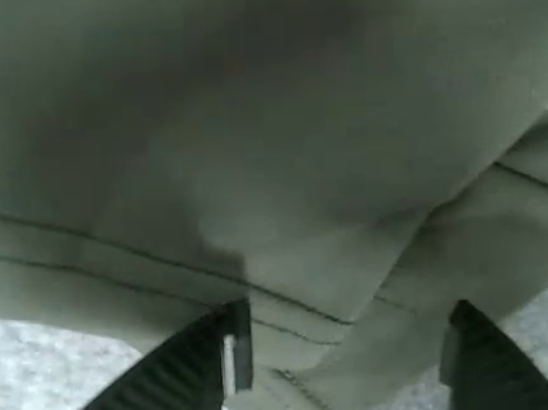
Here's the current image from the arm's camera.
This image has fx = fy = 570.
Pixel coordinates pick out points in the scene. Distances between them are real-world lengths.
(1) What's the length of the vector from point x=148, y=300 to point x=537, y=333? Roughly is fine. Write numbers in words.
Solution: Ten centimetres
(2) Work out how far point x=165, y=131 is from the camera's viewpoint. Roughly is fine. Write numbers in words.
Solution: Eleven centimetres
(3) Is the camera more than 30 centimetres away from point x=394, y=377? Yes or no?
Solution: No
(4) Identify whichever of point x=41, y=319 and point x=537, y=333 lies farther from the camera.
Solution: Point x=537, y=333
(5) Guess how far point x=98, y=14 is from the lens. Roughly is fine. Write numbers in words.
Solution: Ten centimetres
(6) Could you work out the distance between point x=165, y=131 and point x=376, y=152? Roughly is fine. Write numbers in words.
Solution: Four centimetres
(7) Report the depth value at point x=148, y=300. Roughly is fine. Write numbers in words.
Solution: Thirteen centimetres
(8) What's the camera depth reading for point x=376, y=152? Roughly is fine. Write numbers in words.
Solution: Eleven centimetres
